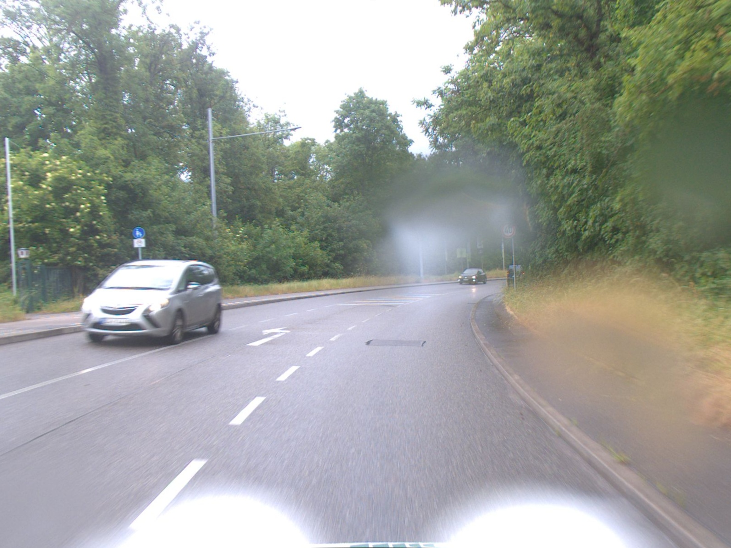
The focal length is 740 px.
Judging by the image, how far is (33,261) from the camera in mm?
28927

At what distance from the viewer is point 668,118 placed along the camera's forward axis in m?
11.0

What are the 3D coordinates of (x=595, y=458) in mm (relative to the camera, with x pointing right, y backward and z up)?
(1932, -6181, -1473)

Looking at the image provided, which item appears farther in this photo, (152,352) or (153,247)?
(153,247)

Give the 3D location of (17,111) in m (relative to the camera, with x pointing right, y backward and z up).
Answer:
(-19.52, -41.44, 8.68)

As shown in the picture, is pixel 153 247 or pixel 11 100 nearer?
pixel 153 247

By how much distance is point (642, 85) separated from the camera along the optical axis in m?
10.7

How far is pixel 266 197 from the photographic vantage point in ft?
208

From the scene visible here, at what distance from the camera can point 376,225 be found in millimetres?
69751

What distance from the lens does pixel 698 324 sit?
7537mm

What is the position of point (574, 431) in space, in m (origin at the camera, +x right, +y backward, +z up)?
(1.92, -6.78, -1.38)

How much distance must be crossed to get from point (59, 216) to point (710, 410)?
26.7 meters

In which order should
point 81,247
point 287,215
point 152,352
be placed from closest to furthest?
point 152,352
point 81,247
point 287,215

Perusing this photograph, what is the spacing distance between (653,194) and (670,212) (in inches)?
39.9

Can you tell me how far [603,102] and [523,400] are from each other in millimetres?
8825

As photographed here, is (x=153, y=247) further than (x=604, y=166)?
Yes

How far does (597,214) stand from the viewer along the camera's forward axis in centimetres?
1761

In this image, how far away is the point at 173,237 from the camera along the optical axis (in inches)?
1319

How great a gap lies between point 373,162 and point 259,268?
80.6 ft

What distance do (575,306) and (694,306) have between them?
618cm

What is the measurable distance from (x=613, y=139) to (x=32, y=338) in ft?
38.3

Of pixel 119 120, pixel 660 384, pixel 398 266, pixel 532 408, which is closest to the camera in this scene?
pixel 660 384

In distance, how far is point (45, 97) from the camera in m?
38.7
